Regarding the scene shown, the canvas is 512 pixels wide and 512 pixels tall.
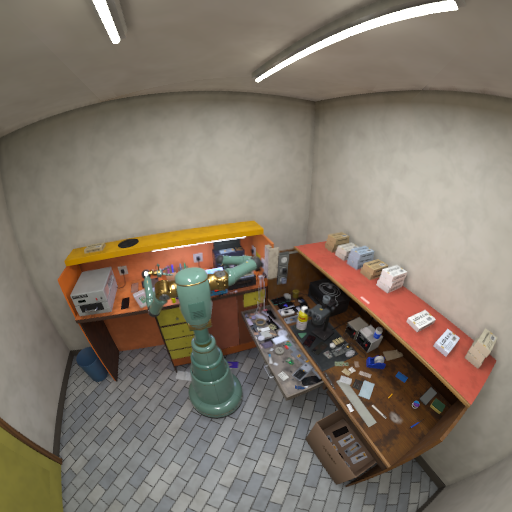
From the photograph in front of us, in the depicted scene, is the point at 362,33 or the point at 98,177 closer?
the point at 362,33

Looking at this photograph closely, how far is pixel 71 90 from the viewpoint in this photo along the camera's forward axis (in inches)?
29.10

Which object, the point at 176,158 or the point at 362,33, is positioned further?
the point at 176,158

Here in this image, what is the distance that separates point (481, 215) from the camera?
72.5cm

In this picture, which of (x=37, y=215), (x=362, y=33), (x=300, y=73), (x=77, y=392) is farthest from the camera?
(x=77, y=392)

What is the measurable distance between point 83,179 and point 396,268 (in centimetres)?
235.6

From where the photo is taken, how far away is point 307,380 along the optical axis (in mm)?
1293

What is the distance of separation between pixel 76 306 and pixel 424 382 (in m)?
2.54

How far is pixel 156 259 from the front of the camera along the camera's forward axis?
1.88m

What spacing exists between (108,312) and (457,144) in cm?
250.4

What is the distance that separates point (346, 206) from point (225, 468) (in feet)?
7.52

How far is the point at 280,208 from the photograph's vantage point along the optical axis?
6.996 feet

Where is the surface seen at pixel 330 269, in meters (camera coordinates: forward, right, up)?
(1.501, 0.508, -0.092)

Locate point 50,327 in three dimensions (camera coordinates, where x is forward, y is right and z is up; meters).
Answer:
(1.626, -2.159, -0.751)

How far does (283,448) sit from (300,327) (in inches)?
40.75

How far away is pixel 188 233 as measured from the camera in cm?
179.4

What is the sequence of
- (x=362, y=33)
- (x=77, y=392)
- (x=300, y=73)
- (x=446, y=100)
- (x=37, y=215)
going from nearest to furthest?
(x=362, y=33) < (x=446, y=100) < (x=300, y=73) < (x=37, y=215) < (x=77, y=392)

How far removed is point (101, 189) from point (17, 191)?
2.849 ft

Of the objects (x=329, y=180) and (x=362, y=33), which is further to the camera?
(x=329, y=180)

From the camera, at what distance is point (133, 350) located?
2.18 metres

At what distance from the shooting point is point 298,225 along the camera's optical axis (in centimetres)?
229.3

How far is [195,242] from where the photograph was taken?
67.93 inches

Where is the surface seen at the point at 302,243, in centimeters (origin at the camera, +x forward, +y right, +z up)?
(241.5, 49.9, 13.4)
